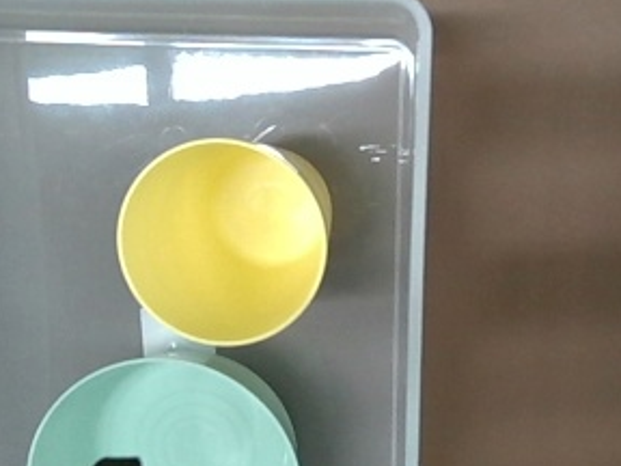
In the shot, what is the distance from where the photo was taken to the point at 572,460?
0.391 m

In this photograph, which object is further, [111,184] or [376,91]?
[111,184]

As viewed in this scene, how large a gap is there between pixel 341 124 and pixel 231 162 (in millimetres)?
52

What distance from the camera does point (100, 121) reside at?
402 millimetres

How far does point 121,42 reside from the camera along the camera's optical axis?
393 millimetres

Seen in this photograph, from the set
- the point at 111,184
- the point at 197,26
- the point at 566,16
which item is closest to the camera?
the point at 566,16

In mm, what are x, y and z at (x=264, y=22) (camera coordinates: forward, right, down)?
(362, -19, -90)

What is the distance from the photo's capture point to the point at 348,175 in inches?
15.18

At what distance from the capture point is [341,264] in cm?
39.4

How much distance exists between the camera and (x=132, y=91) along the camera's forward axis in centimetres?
39.7

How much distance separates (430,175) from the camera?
0.380 meters

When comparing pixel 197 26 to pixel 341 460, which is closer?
pixel 197 26

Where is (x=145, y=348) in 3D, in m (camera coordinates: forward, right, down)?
(0.419, -0.077, 0.055)

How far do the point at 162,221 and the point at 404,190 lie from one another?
110 mm

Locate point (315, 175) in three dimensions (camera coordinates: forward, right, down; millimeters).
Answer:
(360, 3, -25)

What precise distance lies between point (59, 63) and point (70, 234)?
0.079m

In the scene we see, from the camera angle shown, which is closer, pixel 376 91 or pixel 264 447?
pixel 376 91

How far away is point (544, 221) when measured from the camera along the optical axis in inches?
14.69

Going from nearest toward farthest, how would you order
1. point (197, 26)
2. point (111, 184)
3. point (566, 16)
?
1. point (566, 16)
2. point (197, 26)
3. point (111, 184)

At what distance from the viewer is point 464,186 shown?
0.377 meters

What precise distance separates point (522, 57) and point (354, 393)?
17.6cm

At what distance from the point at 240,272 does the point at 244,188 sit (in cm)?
3.9

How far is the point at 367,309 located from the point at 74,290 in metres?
0.140
